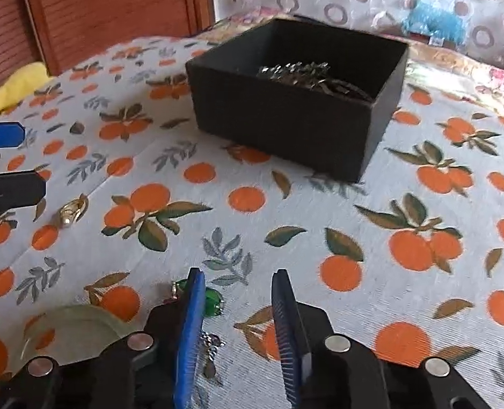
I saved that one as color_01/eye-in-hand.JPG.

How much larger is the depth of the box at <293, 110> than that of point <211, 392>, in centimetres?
6.4 centimetres
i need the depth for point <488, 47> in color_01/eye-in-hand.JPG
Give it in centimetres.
139.0 centimetres
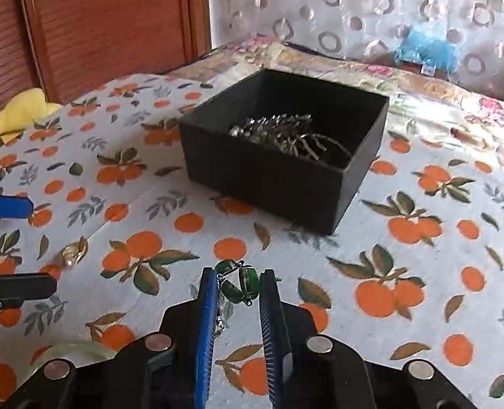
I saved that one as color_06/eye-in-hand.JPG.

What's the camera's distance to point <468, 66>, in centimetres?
152.7 centimetres
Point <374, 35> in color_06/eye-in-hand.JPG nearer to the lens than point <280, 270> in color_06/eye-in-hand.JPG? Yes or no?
no
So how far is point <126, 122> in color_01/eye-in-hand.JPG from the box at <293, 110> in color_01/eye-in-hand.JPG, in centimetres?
15.5 centimetres
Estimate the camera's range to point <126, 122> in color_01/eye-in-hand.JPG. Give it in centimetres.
26.4 centimetres
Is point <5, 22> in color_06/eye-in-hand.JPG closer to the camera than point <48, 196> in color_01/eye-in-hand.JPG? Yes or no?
no
